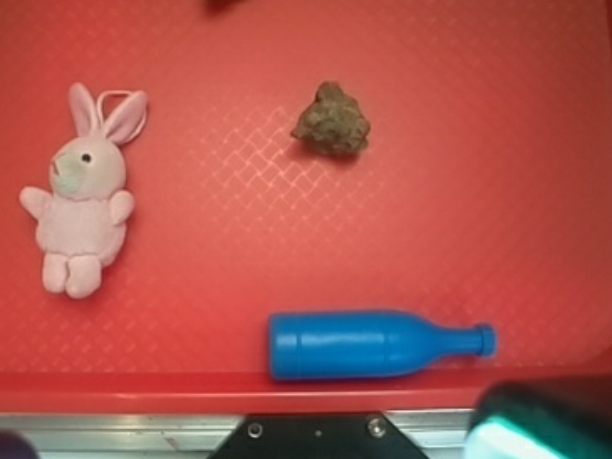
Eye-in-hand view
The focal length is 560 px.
I'd like the distance from the camera to the point at (282, 300). Answer: 27.3 centimeters
What's the range from the camera to the point at (554, 195)? Answer: 29.6 centimeters
Distance of the point at (539, 270) from the lens? Answer: 28.9 centimeters
How far does the point at (292, 32) lie from the point of view of this shot? Answer: 29.2 centimeters
What depth does the camera see the point at (483, 270) at? Answer: 28.6 centimeters
